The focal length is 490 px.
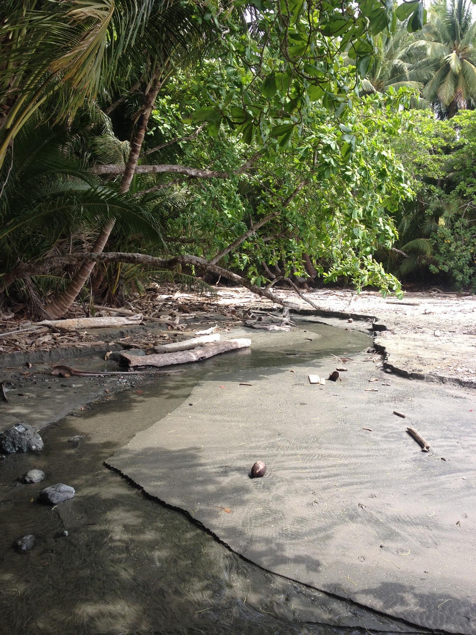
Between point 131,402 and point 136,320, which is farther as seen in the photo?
point 136,320

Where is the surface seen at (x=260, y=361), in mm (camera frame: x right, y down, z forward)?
(374, 734, 8172)

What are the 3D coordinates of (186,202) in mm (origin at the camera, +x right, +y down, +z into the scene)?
(-1086, -2437, 10461)

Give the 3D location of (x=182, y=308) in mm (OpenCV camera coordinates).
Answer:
(-1439, -241, 12797)

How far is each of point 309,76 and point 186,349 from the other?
6001 mm

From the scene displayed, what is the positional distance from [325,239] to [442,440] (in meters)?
3.97

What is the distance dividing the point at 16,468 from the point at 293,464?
2271 mm

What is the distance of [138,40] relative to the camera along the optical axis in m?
6.41

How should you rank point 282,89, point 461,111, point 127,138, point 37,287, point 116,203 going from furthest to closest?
1. point 461,111
2. point 127,138
3. point 37,287
4. point 116,203
5. point 282,89

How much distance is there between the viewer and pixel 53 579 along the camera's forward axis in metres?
2.68

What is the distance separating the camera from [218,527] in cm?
317

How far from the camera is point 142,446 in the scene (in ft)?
14.4

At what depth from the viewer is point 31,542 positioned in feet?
9.77

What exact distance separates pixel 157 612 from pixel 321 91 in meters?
2.82

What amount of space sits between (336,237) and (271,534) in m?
5.95

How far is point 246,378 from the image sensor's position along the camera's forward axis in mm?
6957

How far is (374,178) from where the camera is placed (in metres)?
6.32

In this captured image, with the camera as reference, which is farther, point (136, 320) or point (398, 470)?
point (136, 320)

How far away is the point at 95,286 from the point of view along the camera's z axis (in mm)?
10531

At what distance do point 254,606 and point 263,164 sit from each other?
8.27m

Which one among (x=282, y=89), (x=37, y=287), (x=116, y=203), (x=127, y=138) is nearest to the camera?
(x=282, y=89)

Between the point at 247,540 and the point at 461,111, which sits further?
the point at 461,111

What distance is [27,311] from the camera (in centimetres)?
880
